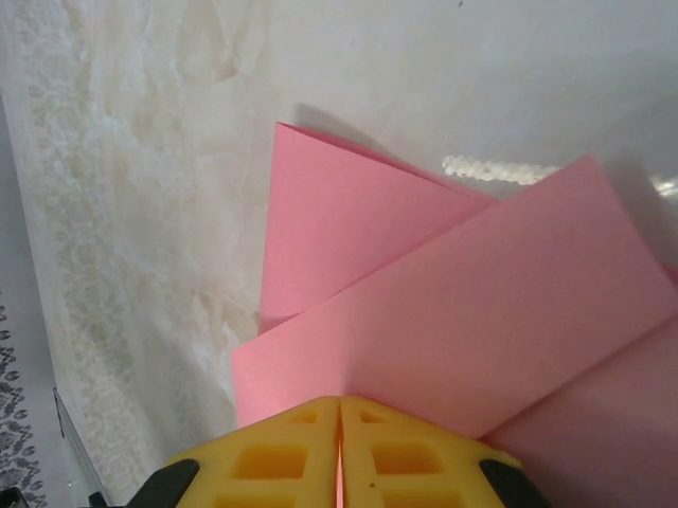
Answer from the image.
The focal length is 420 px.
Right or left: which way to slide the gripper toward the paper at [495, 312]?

right

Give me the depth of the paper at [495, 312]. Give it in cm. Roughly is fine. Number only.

6

